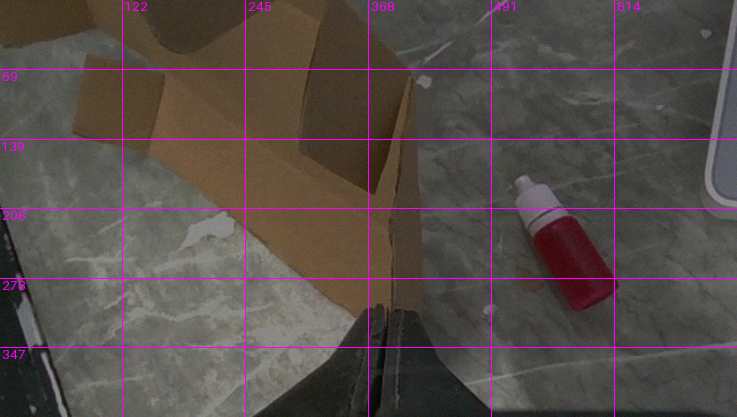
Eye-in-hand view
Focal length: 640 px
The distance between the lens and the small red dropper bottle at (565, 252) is 9.4 inches.
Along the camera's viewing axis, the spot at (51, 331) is 14.3 inches out.
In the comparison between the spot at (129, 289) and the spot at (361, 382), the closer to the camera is the spot at (361, 382).
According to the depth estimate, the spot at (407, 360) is 4.2 inches from the camera.
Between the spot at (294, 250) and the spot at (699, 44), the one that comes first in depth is the spot at (699, 44).
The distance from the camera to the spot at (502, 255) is 10.5 inches.
